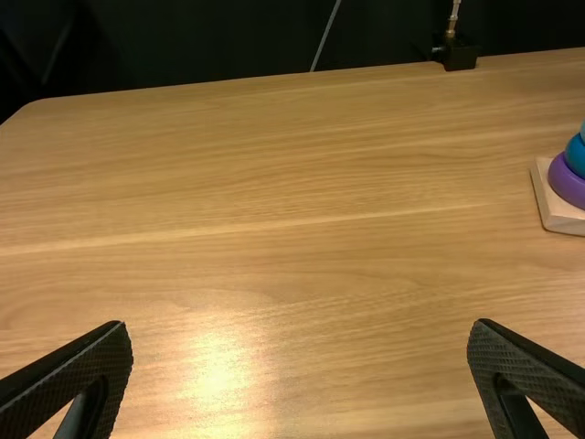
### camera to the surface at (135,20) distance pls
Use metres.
0.570 metres

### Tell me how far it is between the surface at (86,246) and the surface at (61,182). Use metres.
0.125 metres

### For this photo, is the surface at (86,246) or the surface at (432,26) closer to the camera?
the surface at (86,246)

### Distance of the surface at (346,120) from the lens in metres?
0.447 metres

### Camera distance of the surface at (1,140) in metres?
0.475 metres

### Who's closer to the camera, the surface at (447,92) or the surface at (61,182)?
the surface at (61,182)

